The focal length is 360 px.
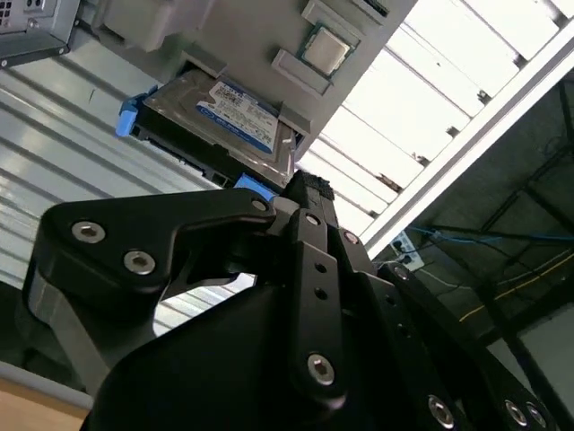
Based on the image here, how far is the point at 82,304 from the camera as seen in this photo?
7.0 cm

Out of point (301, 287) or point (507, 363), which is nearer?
point (301, 287)

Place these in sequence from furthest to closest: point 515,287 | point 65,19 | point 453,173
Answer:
point 515,287, point 453,173, point 65,19

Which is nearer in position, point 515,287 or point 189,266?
point 189,266

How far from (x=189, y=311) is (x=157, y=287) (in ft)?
1.53

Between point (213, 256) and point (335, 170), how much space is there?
0.29m

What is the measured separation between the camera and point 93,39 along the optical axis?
324mm

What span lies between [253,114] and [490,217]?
1327mm

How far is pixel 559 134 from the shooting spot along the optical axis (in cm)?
116.7

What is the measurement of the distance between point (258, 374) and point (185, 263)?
4.1cm

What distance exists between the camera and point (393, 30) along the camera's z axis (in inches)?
11.99

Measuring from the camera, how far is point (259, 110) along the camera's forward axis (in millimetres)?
304

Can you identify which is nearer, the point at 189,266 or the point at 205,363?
the point at 205,363

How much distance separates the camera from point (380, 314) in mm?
86

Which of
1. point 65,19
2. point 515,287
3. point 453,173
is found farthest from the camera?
point 515,287

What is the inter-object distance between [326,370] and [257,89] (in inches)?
12.08

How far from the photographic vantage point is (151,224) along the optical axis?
0.08m

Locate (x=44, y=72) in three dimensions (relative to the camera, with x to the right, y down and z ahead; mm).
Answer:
(-234, -137, 341)

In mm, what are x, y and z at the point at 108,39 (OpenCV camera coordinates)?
(-160, -158, 319)

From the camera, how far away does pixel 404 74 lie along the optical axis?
1.083ft

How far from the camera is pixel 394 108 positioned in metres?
0.35

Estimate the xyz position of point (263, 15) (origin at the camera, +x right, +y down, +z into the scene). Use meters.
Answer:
(-0.019, -0.169, 0.301)

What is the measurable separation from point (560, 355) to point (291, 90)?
1.65m
